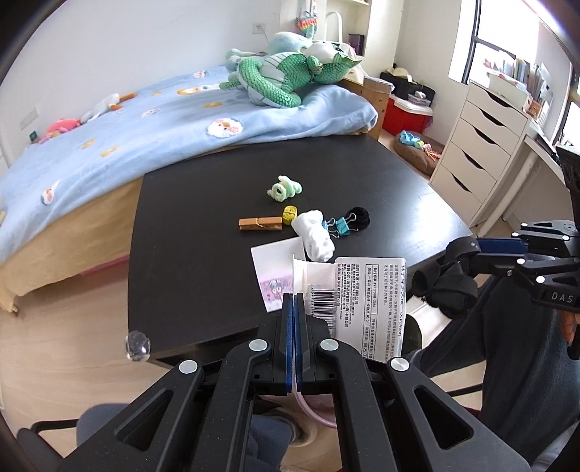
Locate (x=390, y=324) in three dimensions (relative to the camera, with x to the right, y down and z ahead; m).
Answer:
(0.048, 0.038, 0.096)

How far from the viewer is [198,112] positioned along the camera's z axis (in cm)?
58.4

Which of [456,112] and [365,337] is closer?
[365,337]

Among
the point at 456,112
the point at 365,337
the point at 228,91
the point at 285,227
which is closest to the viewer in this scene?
the point at 365,337

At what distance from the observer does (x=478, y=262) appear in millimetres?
137

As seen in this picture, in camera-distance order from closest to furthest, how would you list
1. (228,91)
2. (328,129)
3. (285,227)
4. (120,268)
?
(285,227) < (328,129) < (120,268) < (228,91)

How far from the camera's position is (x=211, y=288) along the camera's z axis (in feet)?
0.84

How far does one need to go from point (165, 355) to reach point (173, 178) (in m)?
0.33

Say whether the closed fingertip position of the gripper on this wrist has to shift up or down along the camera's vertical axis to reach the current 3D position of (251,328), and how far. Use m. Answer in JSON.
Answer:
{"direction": "down", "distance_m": 0.056}

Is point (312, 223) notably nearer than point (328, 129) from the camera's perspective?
Yes

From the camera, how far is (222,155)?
448 millimetres

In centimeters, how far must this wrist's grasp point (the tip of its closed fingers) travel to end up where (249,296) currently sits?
13.6

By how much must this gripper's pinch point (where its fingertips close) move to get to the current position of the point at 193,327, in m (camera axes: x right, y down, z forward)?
(-0.114, 0.058, 0.095)

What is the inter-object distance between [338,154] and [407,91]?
1.39 meters

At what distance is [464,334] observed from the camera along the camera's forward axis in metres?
0.27

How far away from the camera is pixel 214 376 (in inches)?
2.73

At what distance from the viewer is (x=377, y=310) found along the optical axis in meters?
0.10

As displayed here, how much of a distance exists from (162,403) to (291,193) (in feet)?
1.08

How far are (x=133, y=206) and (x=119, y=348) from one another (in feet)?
1.52

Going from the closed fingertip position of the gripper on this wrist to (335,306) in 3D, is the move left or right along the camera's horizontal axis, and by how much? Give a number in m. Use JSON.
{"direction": "right", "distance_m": 0.021}

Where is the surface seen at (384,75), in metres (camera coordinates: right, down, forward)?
(0.726, -1.352, 1.276)

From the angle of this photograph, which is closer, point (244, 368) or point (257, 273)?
point (244, 368)

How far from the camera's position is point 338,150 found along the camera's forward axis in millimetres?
479

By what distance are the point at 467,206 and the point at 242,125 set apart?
3.610 ft

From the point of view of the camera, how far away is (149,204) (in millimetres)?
346

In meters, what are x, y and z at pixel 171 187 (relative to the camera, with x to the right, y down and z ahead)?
(-0.235, -0.114, 0.376)

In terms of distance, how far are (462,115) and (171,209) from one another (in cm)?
121.7
